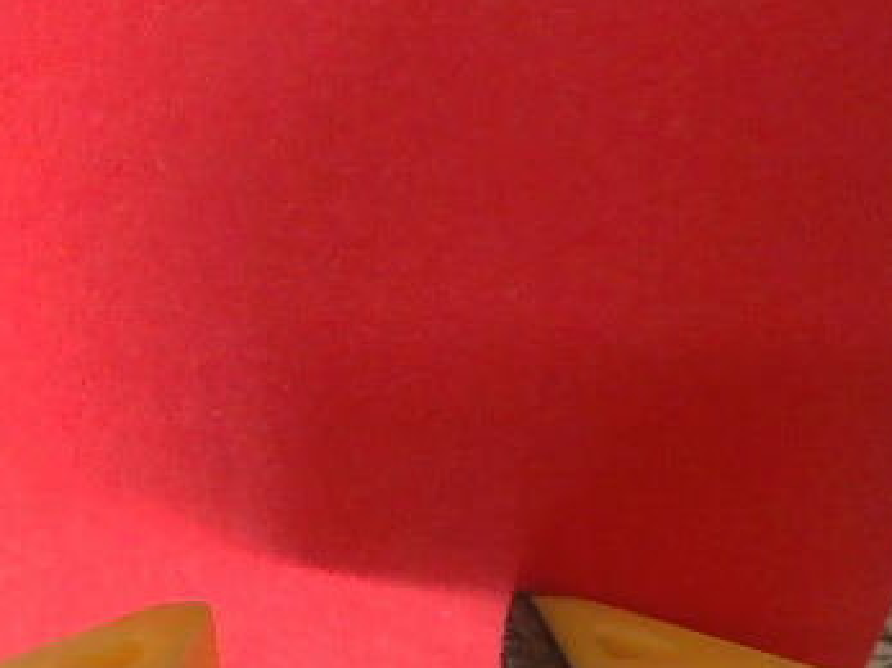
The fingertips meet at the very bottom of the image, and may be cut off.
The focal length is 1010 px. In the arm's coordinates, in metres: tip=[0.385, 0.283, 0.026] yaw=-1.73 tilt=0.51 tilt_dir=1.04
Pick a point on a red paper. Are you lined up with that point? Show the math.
Red paper: at (456, 211)
Spot straight below the gripper: (413, 590)
Gap right in the image ~ 0.005 m
Gap up in the image ~ 0.039 m
Image right, in the arm's axes = (cos(yaw), sin(yaw)) = (cos(-1.73), sin(-1.73)) = (-0.159, -0.987)
Image up, in the arm's axes = (-sin(yaw), cos(yaw)) = (0.987, -0.159)
Move = gap right * image right + gap up * image up = 0.005 * (-0.159, -0.987) + 0.039 * (0.987, -0.159) = (0.038, -0.011) m
New position = tip + move = (0.385, 0.283) + (0.038, -0.011) = (0.423, 0.272) m
Length of the move = sqrt(0.038**2 + (-0.011)**2) = 0.040 m
Lined up (within 0.02 m)? 0.040 >= 0.02, so no
